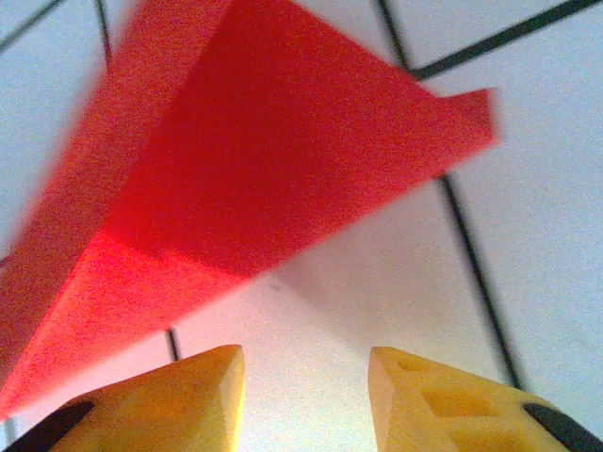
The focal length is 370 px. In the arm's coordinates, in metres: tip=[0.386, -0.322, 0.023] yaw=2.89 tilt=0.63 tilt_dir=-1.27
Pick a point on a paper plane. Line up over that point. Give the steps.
Paper plane: at (255, 160)
Going straight down, the gripper lands at: (323, 349)
Gap right in the picture ≈ -0.020 m
Gap up in the picture ≈ 0.056 m
Picture right, in the arm's axes = (cos(yaw), sin(yaw)) = (cos(2.89), sin(2.89)) = (-0.969, 0.249)
Picture up, in the arm's axes = (-sin(yaw), cos(yaw)) = (-0.249, -0.969)
Move = gap right × picture right + gap up × picture up = -0.020 × (-0.969, 0.249) + 0.056 × (-0.249, -0.969) = (0.005, -0.059) m
Target = tip + move = (0.386, -0.322) + (0.005, -0.059) = (0.391, -0.381) m
Length of the move = √(0.005² + (-0.059)²) = 0.059 m
Lined up to begin with (within 0.02 m)? 0.059 ≥ 0.02, so no
